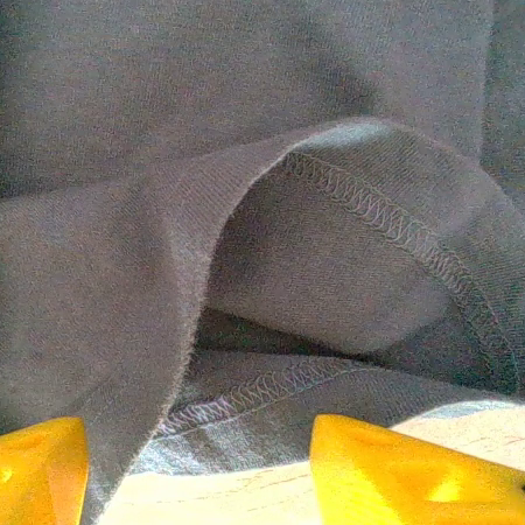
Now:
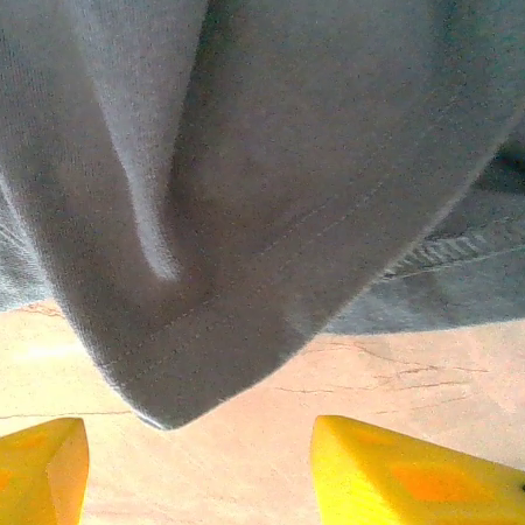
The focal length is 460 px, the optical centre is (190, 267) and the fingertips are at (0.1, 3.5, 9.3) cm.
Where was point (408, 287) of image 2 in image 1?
[189, 442]
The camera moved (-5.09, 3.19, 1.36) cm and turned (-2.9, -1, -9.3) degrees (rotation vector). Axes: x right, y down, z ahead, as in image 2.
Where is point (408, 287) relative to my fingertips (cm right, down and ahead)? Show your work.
Match in image 1: (189, 442)
Lens distortion: small
Without the rotation = (189, 442) rotated by (2.9, 1, 9.3) degrees = (171, 414)
Shift in x = 171 - 408 = -237 px
Pixels from centre = 171 - 190 = -19 px
Depth = (focal length · move right - pixels from centre · move ahead) / shift = (460 · (-5.09) - (-19) · 1.36) / (-237) = (-2341.4 - (-25.84)) / (-237) = -2315.56 / (-237) = 9.8 cm
Right of the camera = (x - centre x) · depth / focal length = (408 - 190) · 9.8 / 460 = 4.6 cm
Down from the camera = (y - centre y) · depth / focal length = (287 - 267) · 9.8 / 460 = 0.4 cm
From the fingertips = (right, down, depth) - fingertips = (4.6, 0.4, 9.8) - (0.1, 3.5, 9.3) = (4.5, -3.1, 0.5) cm
If I closed now, would that point be between the fingertips? no
